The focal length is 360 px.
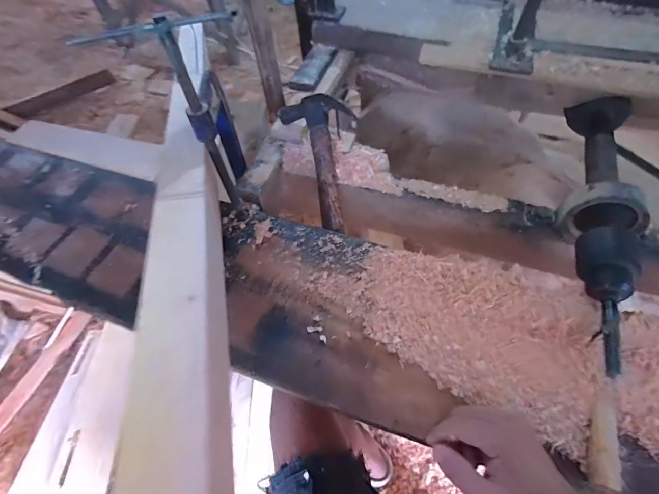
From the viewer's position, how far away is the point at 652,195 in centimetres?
130.4

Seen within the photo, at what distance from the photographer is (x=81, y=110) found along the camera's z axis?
6.106 feet

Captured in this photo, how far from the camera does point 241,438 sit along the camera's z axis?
860 millimetres

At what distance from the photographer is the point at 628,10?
25.21 inches

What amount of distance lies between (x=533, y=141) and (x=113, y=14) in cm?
227.3

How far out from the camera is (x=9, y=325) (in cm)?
98.1

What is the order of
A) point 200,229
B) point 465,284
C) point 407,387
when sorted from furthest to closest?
point 465,284
point 407,387
point 200,229

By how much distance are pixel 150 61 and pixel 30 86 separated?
1.974 feet

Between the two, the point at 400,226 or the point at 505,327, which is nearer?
the point at 505,327

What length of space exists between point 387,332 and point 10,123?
6.462 ft

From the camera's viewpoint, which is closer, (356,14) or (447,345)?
(447,345)

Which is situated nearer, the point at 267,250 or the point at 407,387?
the point at 407,387

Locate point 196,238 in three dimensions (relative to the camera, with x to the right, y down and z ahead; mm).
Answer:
(-125, -8, 342)

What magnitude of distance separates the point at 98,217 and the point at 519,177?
979 mm

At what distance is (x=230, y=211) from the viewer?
1.857ft

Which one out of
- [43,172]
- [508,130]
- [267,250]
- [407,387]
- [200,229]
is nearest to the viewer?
[200,229]

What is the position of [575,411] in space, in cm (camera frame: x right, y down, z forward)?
(26.1, 17.5, 38.6)

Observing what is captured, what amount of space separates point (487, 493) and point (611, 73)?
0.601 metres

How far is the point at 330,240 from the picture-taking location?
0.538 m

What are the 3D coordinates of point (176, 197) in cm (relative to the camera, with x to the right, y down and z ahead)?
(-16.0, -5.1, 37.9)

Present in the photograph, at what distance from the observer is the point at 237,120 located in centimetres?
84.7

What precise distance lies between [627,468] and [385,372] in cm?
25.2

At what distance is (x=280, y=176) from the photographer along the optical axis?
2.029 feet
